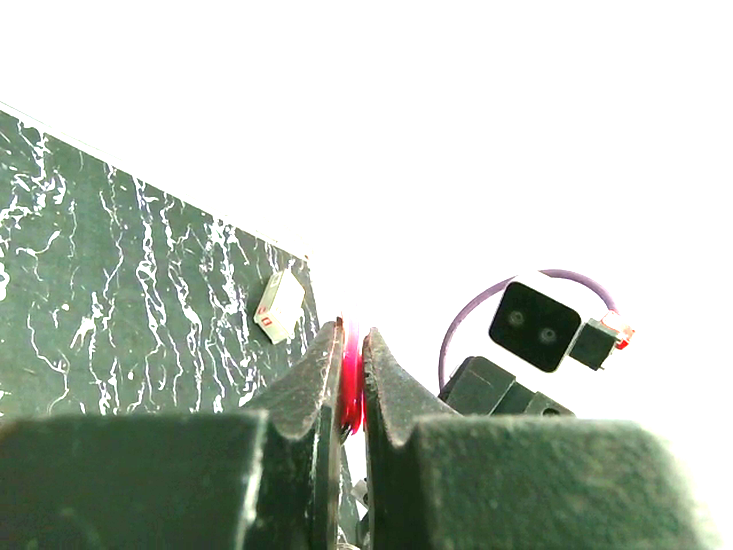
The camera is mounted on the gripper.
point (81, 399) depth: 39.7 centimeters
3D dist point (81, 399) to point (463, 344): 57.1 centimeters
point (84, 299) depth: 43.6 centimeters
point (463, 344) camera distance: 77.4 centimeters
